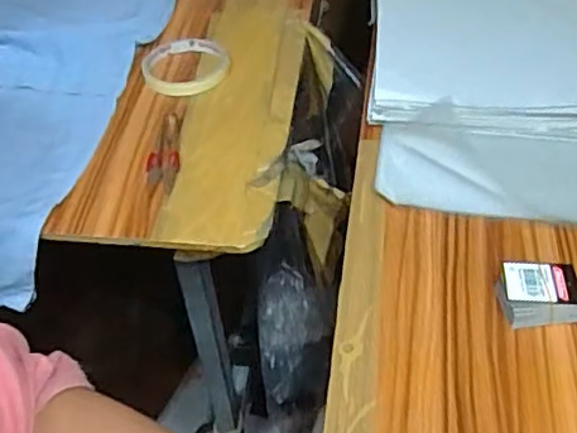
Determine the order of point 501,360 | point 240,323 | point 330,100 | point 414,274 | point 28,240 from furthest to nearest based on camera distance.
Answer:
1. point 240,323
2. point 330,100
3. point 28,240
4. point 414,274
5. point 501,360

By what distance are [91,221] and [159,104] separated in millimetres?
171

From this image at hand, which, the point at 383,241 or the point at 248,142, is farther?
the point at 248,142

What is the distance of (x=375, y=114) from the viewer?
0.644 metres

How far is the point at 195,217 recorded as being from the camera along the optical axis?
0.575 m

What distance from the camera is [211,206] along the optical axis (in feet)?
1.917

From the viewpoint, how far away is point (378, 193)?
580 mm

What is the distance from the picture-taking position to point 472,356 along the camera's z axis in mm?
476

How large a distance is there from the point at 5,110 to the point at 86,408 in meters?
0.444

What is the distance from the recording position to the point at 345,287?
51.9 cm

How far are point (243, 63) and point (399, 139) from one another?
20.4 centimetres

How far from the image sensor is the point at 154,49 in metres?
0.734

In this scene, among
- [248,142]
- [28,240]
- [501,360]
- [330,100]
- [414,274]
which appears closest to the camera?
[501,360]

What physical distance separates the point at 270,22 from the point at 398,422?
0.501 metres

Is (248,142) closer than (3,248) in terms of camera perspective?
No

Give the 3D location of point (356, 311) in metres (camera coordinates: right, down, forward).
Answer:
(0.049, 0.068, 0.502)

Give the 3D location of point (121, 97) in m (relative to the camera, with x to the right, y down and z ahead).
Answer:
(-0.163, -0.116, 0.700)

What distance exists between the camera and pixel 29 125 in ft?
2.218

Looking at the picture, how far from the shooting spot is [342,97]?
796mm

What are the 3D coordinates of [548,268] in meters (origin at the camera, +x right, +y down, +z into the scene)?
(0.185, 0.037, 0.489)

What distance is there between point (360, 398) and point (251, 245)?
164mm

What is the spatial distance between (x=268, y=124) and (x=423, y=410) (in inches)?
12.38
